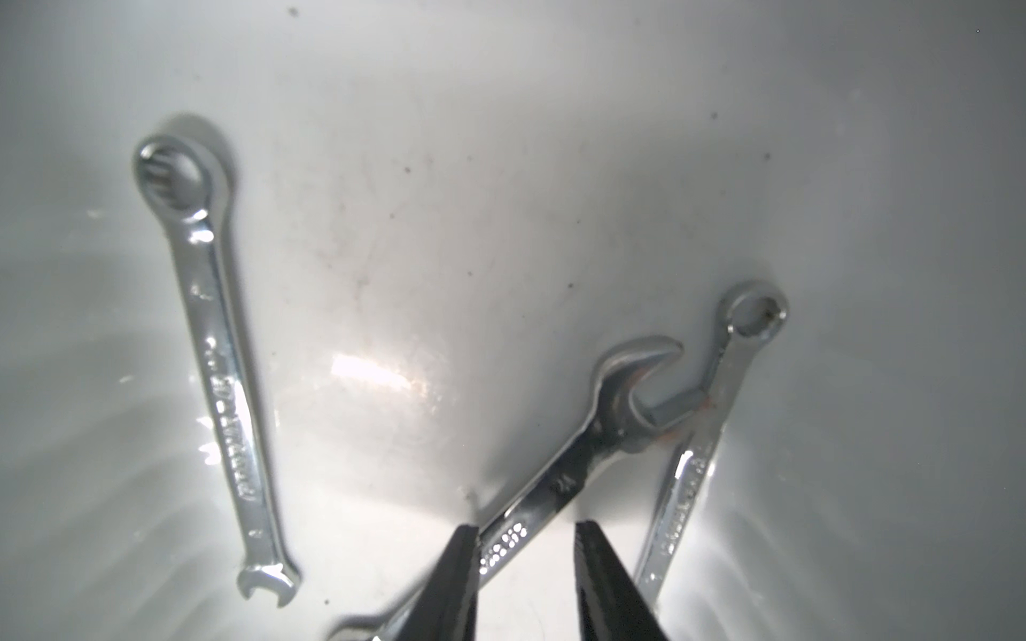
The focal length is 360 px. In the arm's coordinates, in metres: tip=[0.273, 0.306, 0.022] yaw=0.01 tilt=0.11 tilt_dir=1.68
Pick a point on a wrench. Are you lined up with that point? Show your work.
Wrench: at (566, 472)
Where the gripper would land: (519, 519)
Error right in the picture: about 0.012 m
Error up in the picture: about 0.015 m
Picture right, in the arm's axes = (cos(yaw), sin(yaw)) = (cos(0.01), sin(0.01)) = (1.000, 0.010)
Picture up, in the arm's axes = (-sin(yaw), cos(yaw)) = (-0.010, 1.000)
Move = error right * picture right + error up * picture up = 0.012 * (1.000, 0.010) + 0.015 * (-0.010, 1.000) = (0.012, 0.015) m
New position = tip + move = (0.273, 0.306) + (0.012, 0.015) = (0.285, 0.321) m
Distance to move = sqrt(0.012^2 + 0.015^2) = 0.019 m
Lined up (within 0.02 m)? 0.019 < 0.02, so yes
